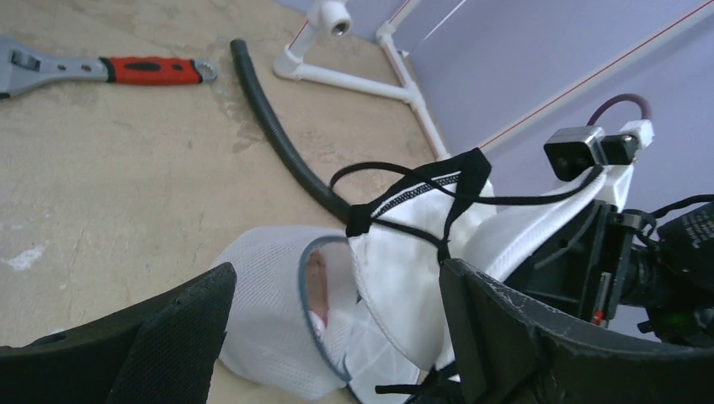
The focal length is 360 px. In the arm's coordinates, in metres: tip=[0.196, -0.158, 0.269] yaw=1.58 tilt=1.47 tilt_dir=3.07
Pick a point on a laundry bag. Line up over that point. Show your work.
Laundry bag: at (269, 327)
Spot straight below the gripper: (162, 366)
Offset right in the picture: about 0.047 m
Offset up in the picture: about 0.020 m
Picture right, in the arm's axes = (cos(yaw), sin(yaw)) = (cos(1.58), sin(1.58)) = (-0.009, 1.000)
Picture up, in the arm's axes = (-sin(yaw), cos(yaw)) = (-1.000, -0.009)
Move = offset right * picture right + offset up * picture up = 0.047 * (-0.009, 1.000) + 0.020 * (-1.000, -0.009) = (-0.020, 0.047) m
Target = tip + move = (0.196, -0.158) + (-0.020, 0.047) = (0.176, -0.111) m
Distance to move = sqrt((-0.020)^2 + 0.047^2) = 0.051 m
Lined up already (within 0.02 m)? 0.051 >= 0.02, so no
